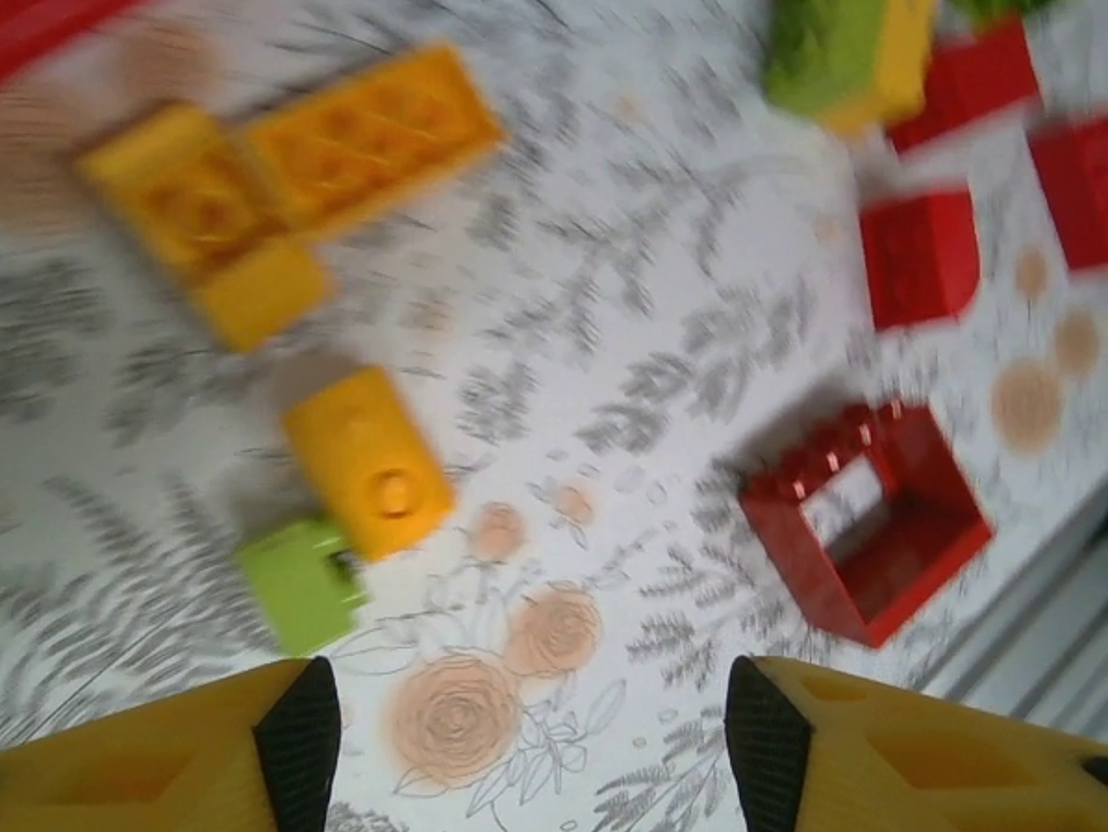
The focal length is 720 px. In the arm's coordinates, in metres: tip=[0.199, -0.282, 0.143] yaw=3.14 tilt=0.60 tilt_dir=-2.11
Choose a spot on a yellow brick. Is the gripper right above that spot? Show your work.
Yellow brick: at (369, 460)
Going straight down, the gripper lands at: (390, 565)
Gap right in the picture ≈ -0.010 m
Gap up in the picture ≈ 0.031 m
Picture right, in the arm's axes = (cos(yaw), sin(yaw)) = (cos(3.14), sin(3.14)) = (-1.000, 0.002)
Picture up, in the arm's axes = (-sin(yaw), cos(yaw)) = (-0.002, -1.000)
Move = gap right × picture right + gap up × picture up = -0.010 × (-1.000, 0.002) + 0.031 × (-0.002, -1.000) = (0.010, -0.031) m
Goal = tip + move = (0.199, -0.282) + (0.010, -0.031) = (0.209, -0.313) m
Length of the move = √(0.010² + (-0.031)²) = 0.033 m
Lined up (within 0.02 m)? 0.033 ≥ 0.02, so no
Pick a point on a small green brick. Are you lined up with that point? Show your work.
Small green brick: at (302, 582)
Going straight down, the gripper lands at: (390, 565)
Gap right in the picture ≈ -0.026 m
Gap up in the picture ≈ 0.001 m
Picture right, in the arm's axes = (cos(yaw), sin(yaw)) = (cos(3.14), sin(3.14)) = (-1.000, 0.002)
Picture up, in the arm's axes = (-sin(yaw), cos(yaw)) = (-0.002, -1.000)
Move = gap right × picture right + gap up × picture up = -0.026 × (-1.000, 0.002) + 0.001 × (-0.002, -1.000) = (0.026, -0.001) m
Goal = tip + move = (0.199, -0.282) + (0.026, -0.001) = (0.225, -0.283) m
Length of the move = √(0.026² + (-0.001)²) = 0.026 m
Lined up (within 0.02 m)? 0.026 ≥ 0.02, so no
